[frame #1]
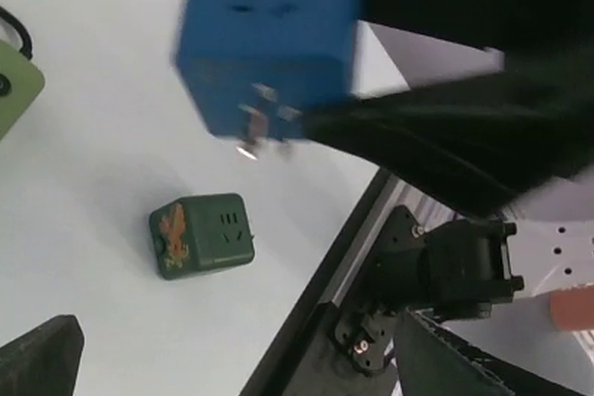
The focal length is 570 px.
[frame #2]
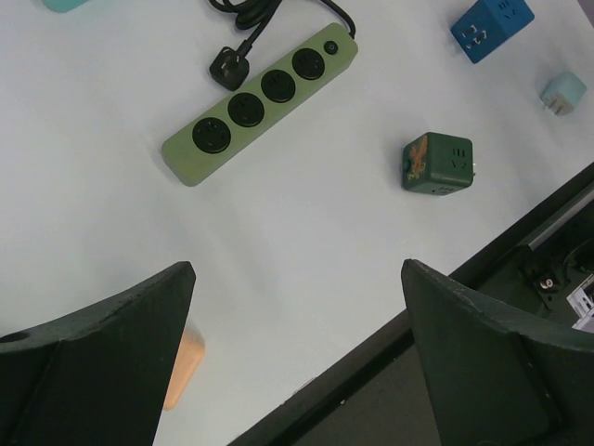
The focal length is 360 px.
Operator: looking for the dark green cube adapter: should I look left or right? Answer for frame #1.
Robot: Left.
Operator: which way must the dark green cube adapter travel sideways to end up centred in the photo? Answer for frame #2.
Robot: Left.
